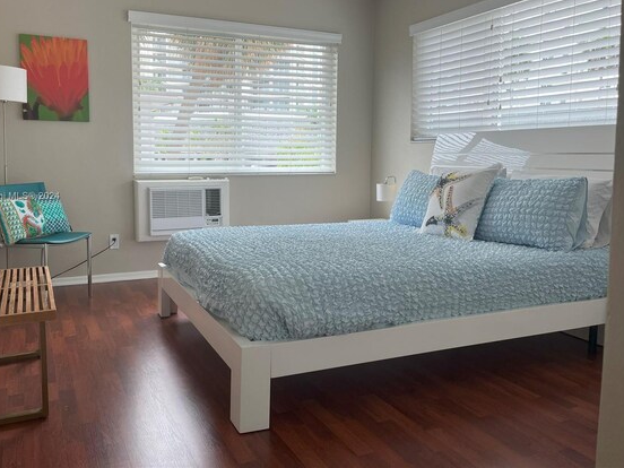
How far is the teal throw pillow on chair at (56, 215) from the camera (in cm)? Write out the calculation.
Endpoints: (50, 196), (58, 233)
Physical size ≈ 26.9 cm
Size in pixels = √((58 − 50)² + (233 − 196)²) = 38 px
Focal length ≈ 550 px
Distance = focal length × physical size / size in pixels = 550 × 26.9 / 38 = 389.3 cm
